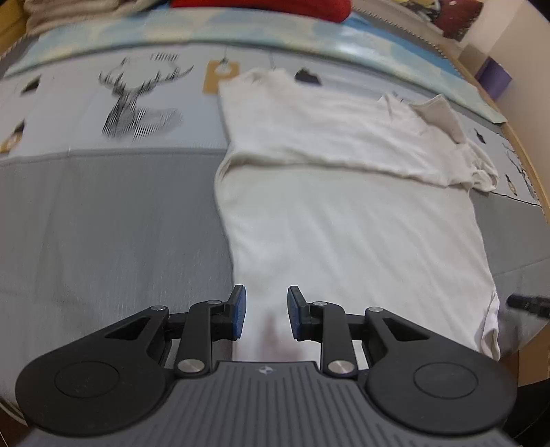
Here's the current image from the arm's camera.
(1) Which is closer to where the photo was taken from, the spot at x=140, y=300 or the spot at x=206, y=252?
Options: the spot at x=206, y=252 | the spot at x=140, y=300
Solution: the spot at x=140, y=300
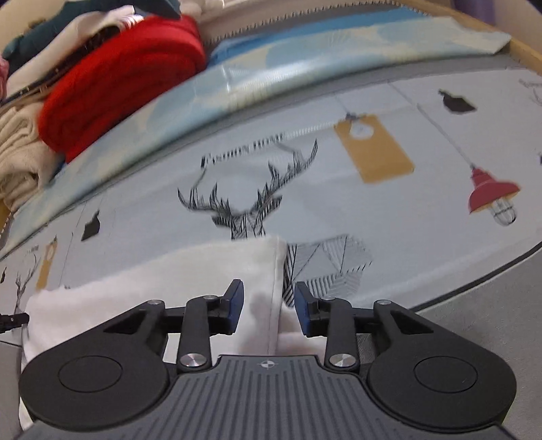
(2) Which is closer to where the photo was taken from, the spot at x=467, y=310 or the spot at x=252, y=92?
Options: the spot at x=467, y=310 | the spot at x=252, y=92
Solution: the spot at x=467, y=310
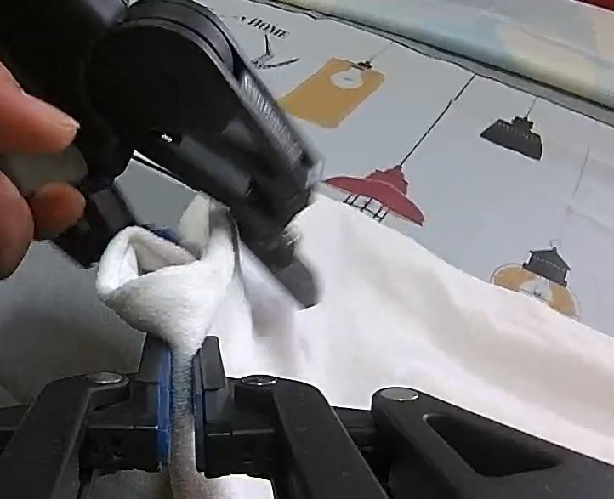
(3) Which is closer to where the photo was taken from, the spot at x=61, y=428 or the spot at x=556, y=379?
Options: the spot at x=61, y=428 | the spot at x=556, y=379
Solution: the spot at x=61, y=428
